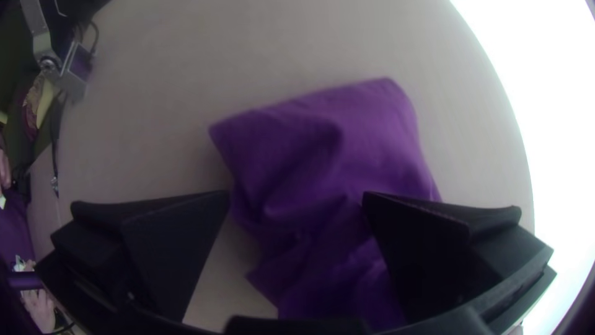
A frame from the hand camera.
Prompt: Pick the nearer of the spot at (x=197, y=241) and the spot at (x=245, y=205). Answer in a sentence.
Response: In the comparison between the spot at (x=197, y=241) and the spot at (x=245, y=205), the closer to the camera is the spot at (x=197, y=241).

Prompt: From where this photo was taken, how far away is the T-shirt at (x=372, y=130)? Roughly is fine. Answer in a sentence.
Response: The camera is separated from the T-shirt at (x=372, y=130) by 114 millimeters.

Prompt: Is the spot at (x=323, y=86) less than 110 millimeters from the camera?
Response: no

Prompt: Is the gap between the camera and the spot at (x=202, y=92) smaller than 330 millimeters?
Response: yes

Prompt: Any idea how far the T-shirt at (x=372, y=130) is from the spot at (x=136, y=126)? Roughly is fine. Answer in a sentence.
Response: The actual distance between the T-shirt at (x=372, y=130) and the spot at (x=136, y=126) is close to 246 millimeters.

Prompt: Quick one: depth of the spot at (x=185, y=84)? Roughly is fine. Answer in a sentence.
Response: Looking through the camera, the spot at (x=185, y=84) is about 206 millimeters away.

